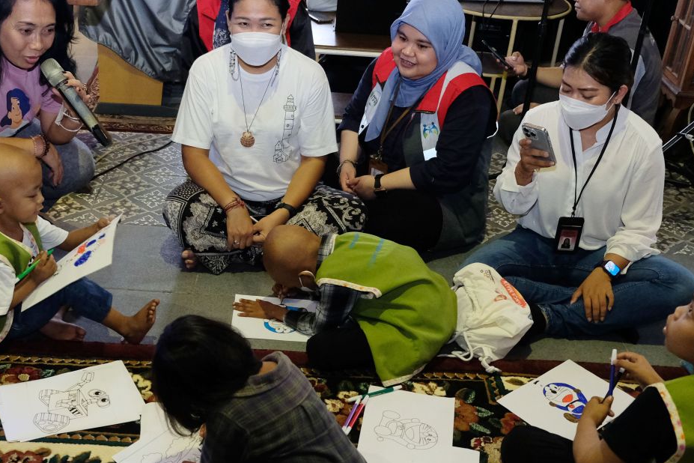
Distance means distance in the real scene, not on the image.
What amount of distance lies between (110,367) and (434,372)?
1019mm

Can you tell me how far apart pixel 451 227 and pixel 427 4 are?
862 millimetres

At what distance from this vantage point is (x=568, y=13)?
16.8 feet

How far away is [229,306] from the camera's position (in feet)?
9.97

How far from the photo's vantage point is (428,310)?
263 cm

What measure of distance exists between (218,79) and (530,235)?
127cm

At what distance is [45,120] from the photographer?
3.34 metres

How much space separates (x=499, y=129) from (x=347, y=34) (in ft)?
3.07

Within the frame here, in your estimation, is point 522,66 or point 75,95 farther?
point 522,66

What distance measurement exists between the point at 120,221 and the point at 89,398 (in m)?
1.22

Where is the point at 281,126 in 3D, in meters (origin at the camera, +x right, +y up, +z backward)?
(-0.24, 0.39, -3.16)

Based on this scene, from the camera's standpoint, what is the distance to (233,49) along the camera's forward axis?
3077 mm

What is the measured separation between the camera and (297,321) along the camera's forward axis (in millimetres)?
2808

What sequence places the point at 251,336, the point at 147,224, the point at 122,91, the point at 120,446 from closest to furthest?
the point at 120,446
the point at 251,336
the point at 147,224
the point at 122,91

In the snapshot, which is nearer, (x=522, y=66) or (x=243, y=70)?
(x=243, y=70)

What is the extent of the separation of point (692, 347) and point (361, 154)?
185 cm

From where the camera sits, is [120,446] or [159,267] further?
[159,267]

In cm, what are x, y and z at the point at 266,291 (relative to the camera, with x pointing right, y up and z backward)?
(-30, -22, -316)

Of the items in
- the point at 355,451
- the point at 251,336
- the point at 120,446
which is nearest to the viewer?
the point at 355,451

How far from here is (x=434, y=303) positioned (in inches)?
104

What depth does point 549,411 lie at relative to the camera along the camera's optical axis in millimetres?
2581

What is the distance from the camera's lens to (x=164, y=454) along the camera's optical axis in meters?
2.29

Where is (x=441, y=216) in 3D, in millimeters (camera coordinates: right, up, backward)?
(366, 57, -3336)
